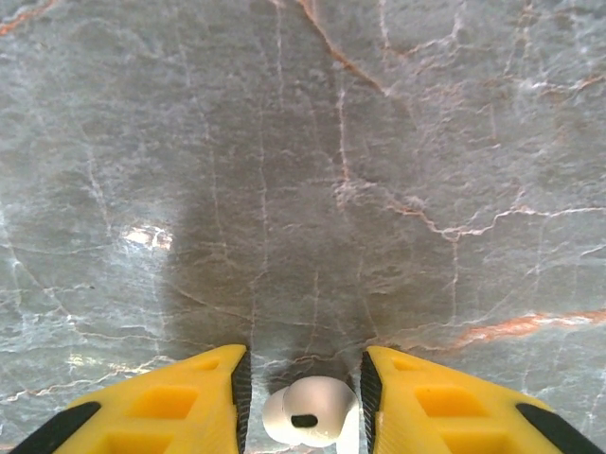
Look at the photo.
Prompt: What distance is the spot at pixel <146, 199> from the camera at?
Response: 7.5 cm

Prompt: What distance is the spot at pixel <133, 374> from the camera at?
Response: 9.3 cm

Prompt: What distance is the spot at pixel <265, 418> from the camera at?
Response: 9.4 cm

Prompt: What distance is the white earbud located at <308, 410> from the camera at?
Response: 8.6 cm

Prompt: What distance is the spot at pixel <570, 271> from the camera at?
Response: 8.5 cm

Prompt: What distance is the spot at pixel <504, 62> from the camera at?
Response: 6.7 cm

